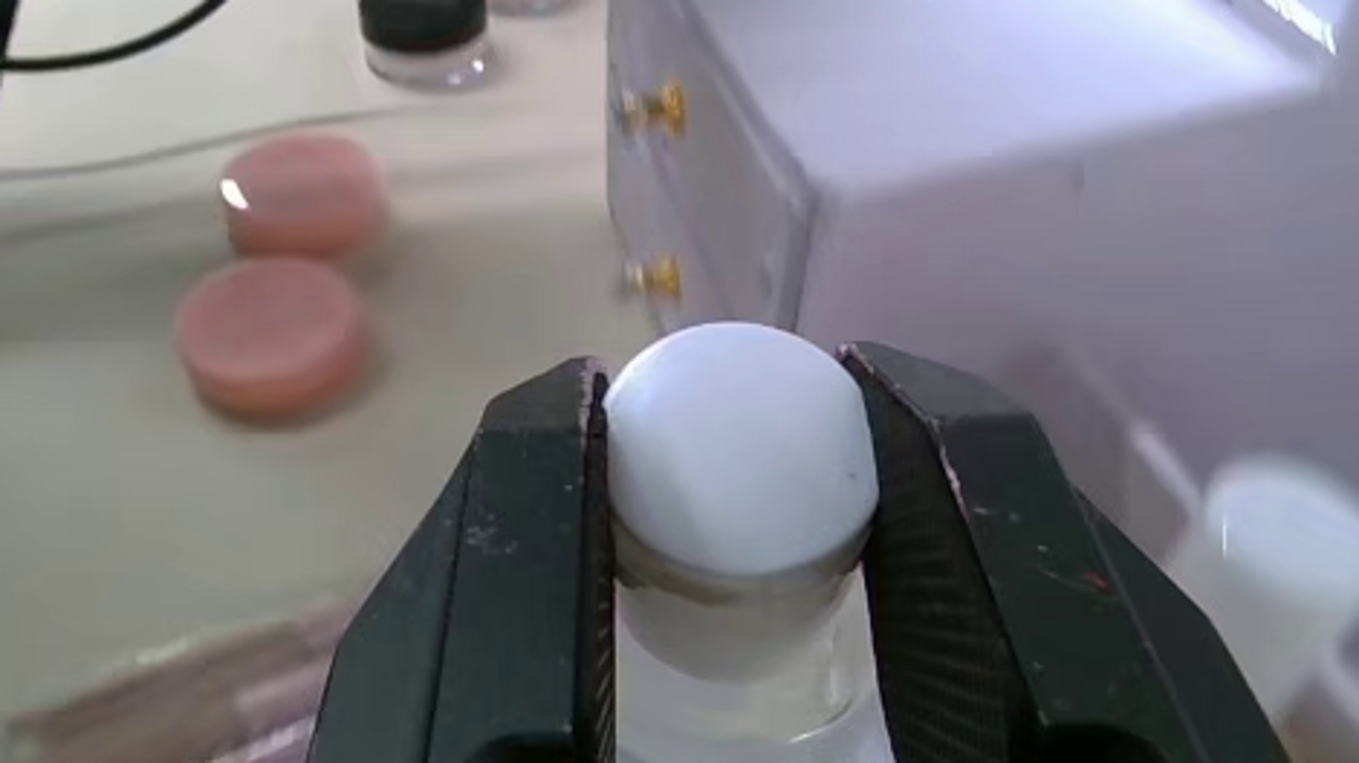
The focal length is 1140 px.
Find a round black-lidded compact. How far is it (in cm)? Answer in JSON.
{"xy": [420, 18], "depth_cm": 46.2}
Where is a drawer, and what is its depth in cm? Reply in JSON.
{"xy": [683, 122], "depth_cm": 28.1}
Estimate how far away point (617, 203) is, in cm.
38.7
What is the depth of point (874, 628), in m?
0.087
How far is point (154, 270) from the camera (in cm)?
37.9
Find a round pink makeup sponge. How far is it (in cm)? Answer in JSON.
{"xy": [270, 336], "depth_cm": 33.8}
